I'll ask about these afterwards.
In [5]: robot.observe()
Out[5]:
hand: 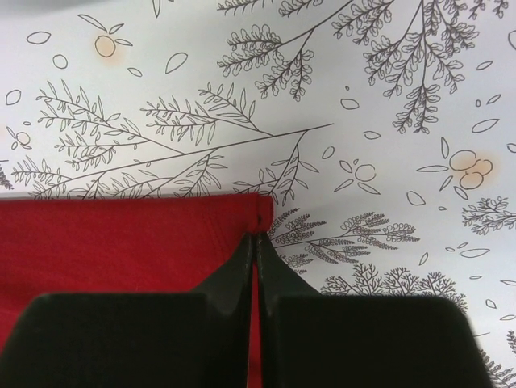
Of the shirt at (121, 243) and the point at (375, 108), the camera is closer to the point at (375, 108).
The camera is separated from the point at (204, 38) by 11.9 cm.
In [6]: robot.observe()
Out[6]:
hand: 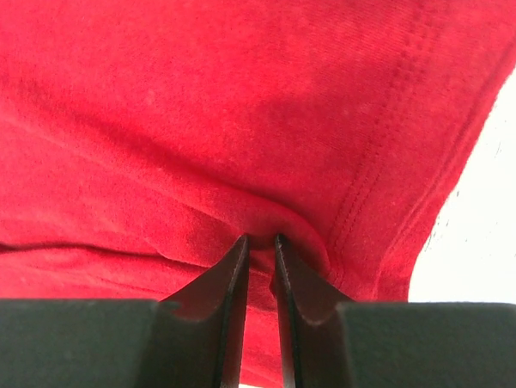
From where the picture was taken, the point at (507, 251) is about 12.9 cm away.
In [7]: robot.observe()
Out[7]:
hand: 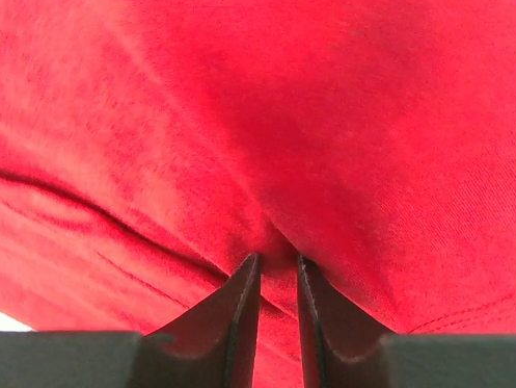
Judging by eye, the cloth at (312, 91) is 10.6 cm from the camera.
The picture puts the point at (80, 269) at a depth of 17.8 cm.
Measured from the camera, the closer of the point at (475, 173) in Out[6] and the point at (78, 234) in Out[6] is the point at (475, 173) in Out[6].
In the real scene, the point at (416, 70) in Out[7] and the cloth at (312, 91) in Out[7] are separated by 2.6 cm, point to point.
